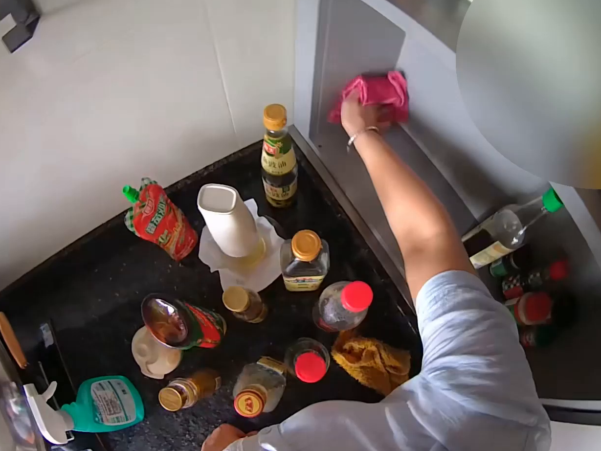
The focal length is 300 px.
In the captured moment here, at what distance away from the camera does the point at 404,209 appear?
0.387m

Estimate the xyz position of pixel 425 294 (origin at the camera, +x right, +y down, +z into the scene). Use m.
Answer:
(0.132, 0.075, 0.297)

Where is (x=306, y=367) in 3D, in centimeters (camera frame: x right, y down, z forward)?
(0.7, 16.7, 32.6)

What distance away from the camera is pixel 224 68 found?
391 mm

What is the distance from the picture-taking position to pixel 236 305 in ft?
1.148

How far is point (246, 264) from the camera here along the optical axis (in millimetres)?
558

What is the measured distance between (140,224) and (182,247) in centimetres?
11.9

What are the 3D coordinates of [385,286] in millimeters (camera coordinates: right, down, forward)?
(149, 109, 510)

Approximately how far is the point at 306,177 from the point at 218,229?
25.2 centimetres

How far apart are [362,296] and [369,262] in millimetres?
222

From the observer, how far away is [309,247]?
13.18 inches

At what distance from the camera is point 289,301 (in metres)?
0.546

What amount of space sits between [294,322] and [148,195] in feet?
1.113

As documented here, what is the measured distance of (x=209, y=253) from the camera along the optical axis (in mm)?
561

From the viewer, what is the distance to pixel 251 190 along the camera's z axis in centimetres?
60.1

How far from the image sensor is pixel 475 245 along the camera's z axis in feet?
1.508
